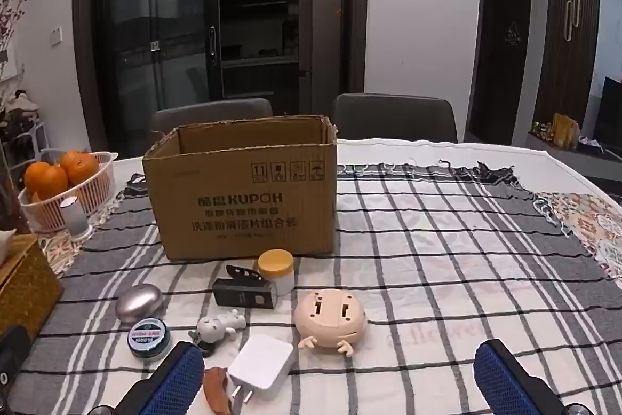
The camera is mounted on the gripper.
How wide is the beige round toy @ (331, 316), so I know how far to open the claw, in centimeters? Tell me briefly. Around 6.8 cm, I'd say.
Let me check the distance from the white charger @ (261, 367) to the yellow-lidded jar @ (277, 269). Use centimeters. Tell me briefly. Best guess: 11.4 cm.
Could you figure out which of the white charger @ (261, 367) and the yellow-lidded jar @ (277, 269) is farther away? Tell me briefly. Farther: the yellow-lidded jar
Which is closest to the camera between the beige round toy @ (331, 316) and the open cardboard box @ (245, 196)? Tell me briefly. The beige round toy is closest.
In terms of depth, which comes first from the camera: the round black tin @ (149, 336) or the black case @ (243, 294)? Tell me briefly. Should be the round black tin.
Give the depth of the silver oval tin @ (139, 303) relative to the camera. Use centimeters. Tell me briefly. Depth: 31.6 cm.
